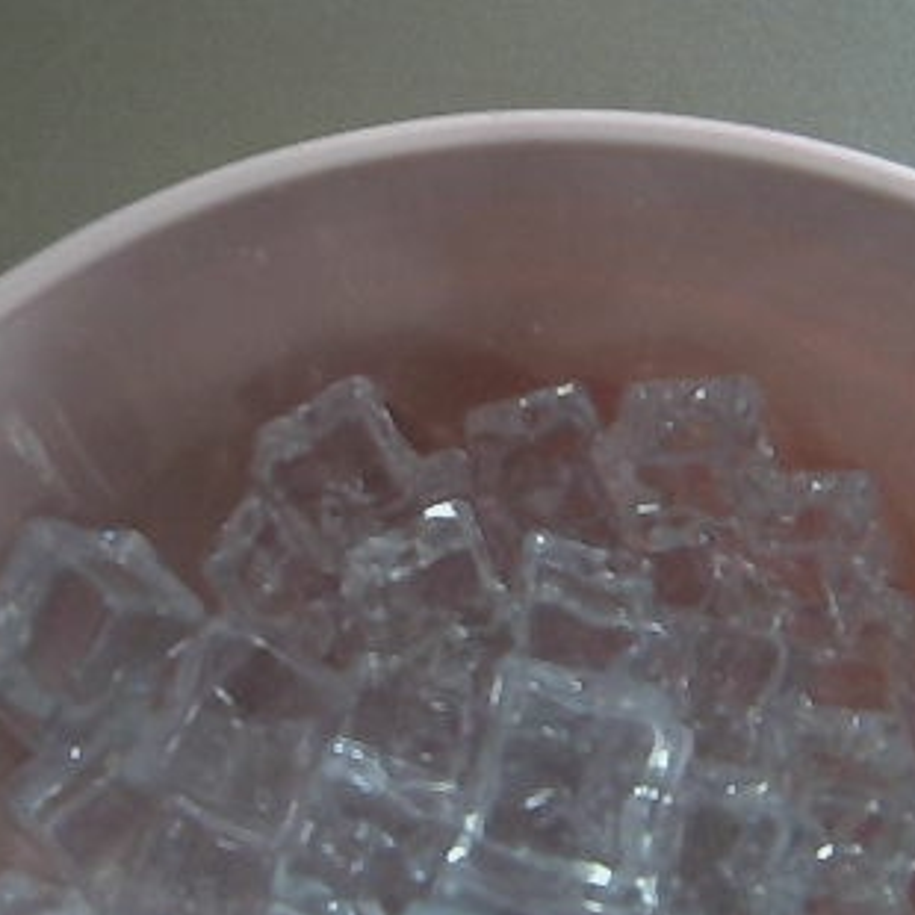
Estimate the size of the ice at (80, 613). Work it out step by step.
Physical size: about 3.1 cm
Opposite edges: (2, 715), (141, 535)
Size in the image = sqrt((141 - 2)^2 + (715 - 535)^2) = 227 px
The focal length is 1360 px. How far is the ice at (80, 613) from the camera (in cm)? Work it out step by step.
Depth = focal length * physical size / size in the image = 1360 * 3.1 / 227 = 18.6 cm
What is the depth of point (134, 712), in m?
0.188
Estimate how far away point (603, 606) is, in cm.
18.7
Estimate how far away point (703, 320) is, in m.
0.174
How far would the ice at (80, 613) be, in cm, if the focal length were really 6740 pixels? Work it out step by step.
Depth = focal length * physical size / size in the image = 6740 * 3.1 / 227 = 92.0 cm
